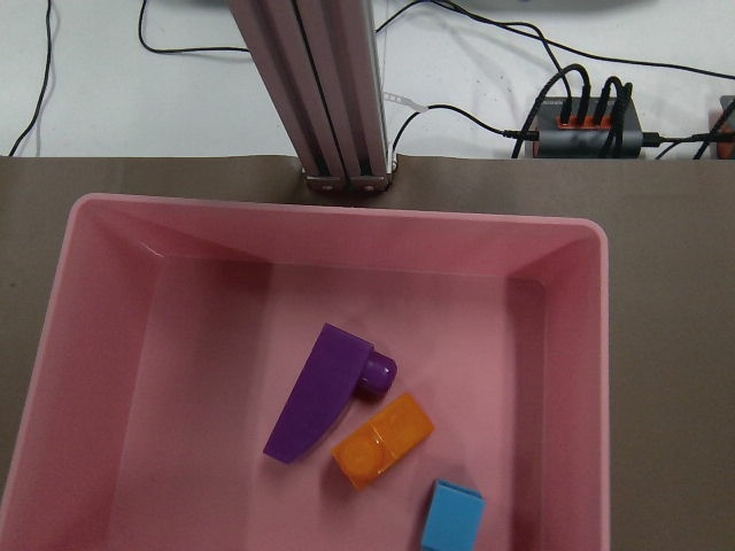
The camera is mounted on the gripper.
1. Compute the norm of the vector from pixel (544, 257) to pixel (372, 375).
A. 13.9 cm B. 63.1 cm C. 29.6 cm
A. 13.9 cm
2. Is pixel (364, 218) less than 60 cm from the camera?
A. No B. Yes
B. Yes
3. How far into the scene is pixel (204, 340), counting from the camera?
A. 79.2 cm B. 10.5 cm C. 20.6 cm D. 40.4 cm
D. 40.4 cm
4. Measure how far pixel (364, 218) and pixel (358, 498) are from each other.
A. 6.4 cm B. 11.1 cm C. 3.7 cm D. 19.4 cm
D. 19.4 cm
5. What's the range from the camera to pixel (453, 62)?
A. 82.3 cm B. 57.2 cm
B. 57.2 cm
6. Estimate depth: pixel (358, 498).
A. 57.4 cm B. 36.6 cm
B. 36.6 cm
